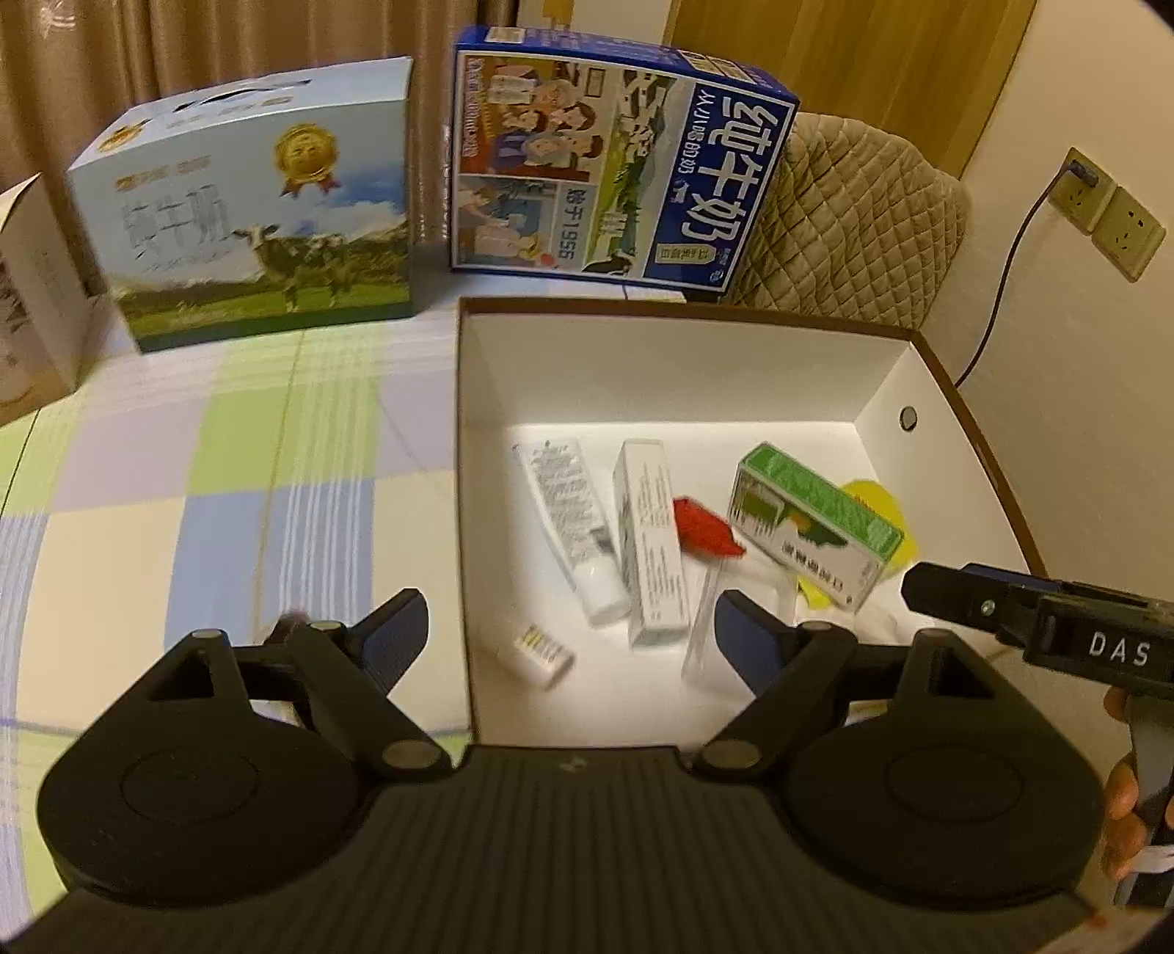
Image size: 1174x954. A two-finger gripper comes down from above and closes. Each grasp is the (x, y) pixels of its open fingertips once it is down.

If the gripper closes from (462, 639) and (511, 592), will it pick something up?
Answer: No

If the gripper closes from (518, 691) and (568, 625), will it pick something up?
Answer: Yes

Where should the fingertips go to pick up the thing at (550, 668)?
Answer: [[513, 680], [556, 627]]

